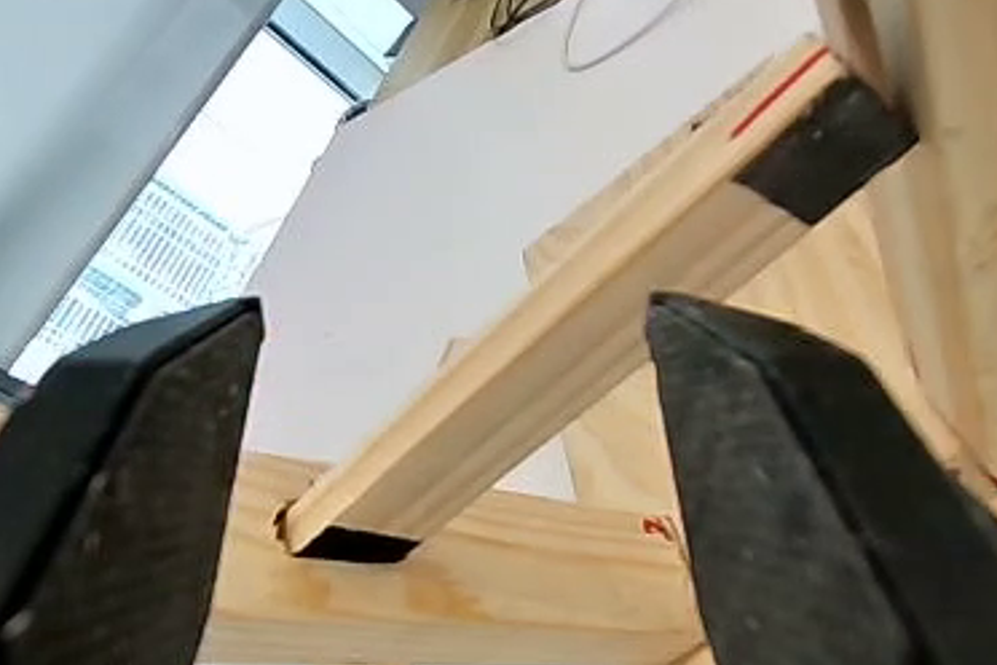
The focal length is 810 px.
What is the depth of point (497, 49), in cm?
64.5
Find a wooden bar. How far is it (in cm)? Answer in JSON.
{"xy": [808, 135], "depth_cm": 11.0}
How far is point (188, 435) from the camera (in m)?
0.081
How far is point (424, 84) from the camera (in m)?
0.731
